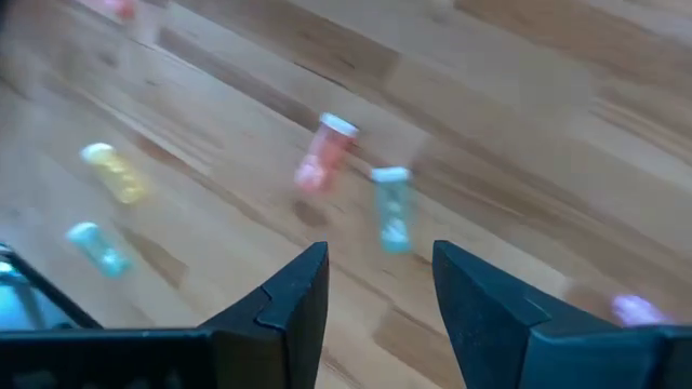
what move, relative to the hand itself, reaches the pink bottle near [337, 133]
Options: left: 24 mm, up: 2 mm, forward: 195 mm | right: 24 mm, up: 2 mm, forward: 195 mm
left: 24 mm, up: 2 mm, forward: 195 mm

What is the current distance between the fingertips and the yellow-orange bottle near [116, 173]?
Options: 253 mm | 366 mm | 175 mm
366 mm

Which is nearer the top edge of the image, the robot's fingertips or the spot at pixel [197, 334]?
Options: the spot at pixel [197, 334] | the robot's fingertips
the robot's fingertips

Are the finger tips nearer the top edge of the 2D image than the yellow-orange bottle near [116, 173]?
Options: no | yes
no

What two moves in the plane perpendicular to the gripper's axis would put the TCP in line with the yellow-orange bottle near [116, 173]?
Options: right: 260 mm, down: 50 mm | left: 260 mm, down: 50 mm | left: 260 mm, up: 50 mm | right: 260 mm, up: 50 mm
left: 260 mm, down: 50 mm

